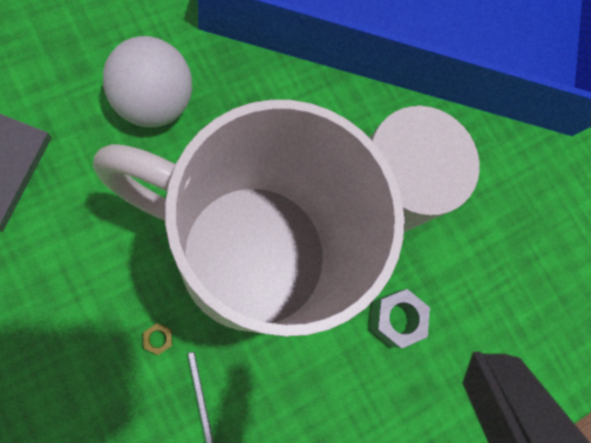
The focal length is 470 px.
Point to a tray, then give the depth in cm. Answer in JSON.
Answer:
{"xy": [445, 7], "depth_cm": 30.0}

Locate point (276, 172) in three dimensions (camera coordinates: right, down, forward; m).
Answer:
(-0.009, -0.023, 0.223)

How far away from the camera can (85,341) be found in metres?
0.22

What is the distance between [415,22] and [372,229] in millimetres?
174

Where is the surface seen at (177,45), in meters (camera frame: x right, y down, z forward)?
(-0.066, -0.098, 0.264)

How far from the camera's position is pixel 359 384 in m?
0.24

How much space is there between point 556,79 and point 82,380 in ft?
1.05

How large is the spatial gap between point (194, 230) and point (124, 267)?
1.54 inches

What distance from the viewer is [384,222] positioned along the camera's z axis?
0.549 feet

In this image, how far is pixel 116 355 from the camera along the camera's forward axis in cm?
22.4

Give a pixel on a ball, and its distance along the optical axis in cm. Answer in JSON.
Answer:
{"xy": [147, 81], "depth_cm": 21.4}

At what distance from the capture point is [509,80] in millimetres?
260

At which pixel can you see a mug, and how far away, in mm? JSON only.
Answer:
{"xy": [272, 216], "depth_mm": 249}

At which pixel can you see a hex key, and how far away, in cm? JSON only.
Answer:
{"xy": [206, 422], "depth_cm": 22.2}

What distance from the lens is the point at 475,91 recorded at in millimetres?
276

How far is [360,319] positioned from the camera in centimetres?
25.1

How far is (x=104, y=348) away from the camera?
8.79 inches

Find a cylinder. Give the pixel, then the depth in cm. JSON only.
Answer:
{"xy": [428, 162], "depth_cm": 21.1}

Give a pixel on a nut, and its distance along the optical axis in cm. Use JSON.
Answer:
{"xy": [150, 346], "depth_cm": 22.1}

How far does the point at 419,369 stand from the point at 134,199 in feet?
0.55
